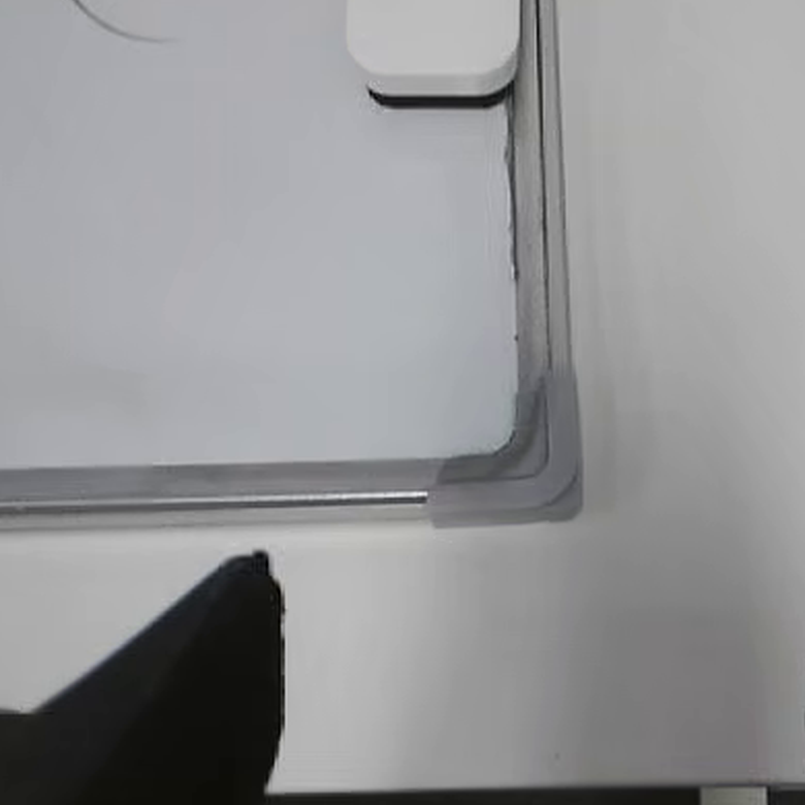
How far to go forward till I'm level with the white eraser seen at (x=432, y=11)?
28.6 cm

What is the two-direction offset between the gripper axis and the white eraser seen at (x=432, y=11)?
left by 3.4 cm / up by 5.1 cm

